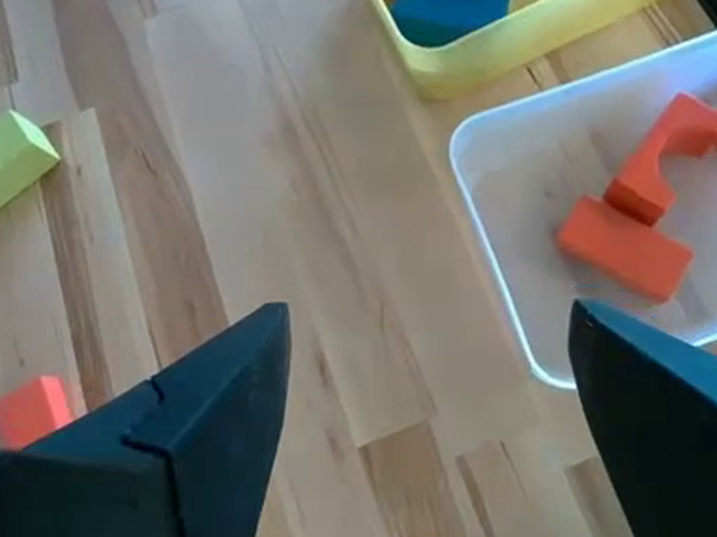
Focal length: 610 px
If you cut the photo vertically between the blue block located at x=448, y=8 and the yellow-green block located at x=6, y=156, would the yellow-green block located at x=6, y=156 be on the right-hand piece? No.
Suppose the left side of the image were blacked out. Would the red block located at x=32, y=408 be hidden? Yes.
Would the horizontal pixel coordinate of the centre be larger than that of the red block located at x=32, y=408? Yes.
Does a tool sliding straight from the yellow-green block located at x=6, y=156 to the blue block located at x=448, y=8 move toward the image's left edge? No.
